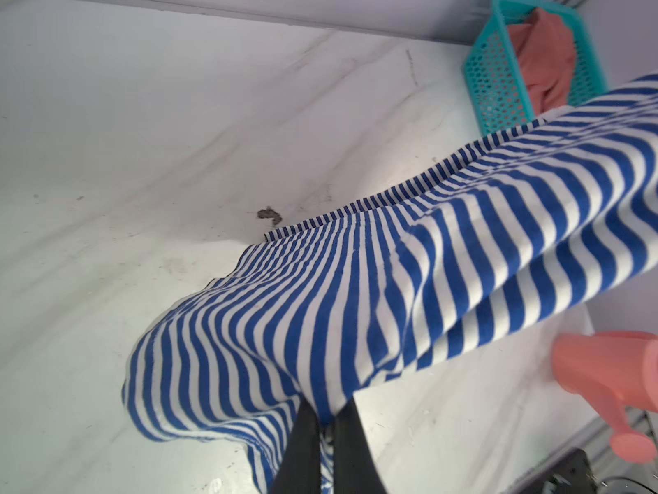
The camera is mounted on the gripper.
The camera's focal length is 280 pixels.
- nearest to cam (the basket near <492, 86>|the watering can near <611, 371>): watering can
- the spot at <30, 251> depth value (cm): 26.7
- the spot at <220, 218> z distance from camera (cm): 33.4
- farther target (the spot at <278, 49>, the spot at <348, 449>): spot at <278, 49>
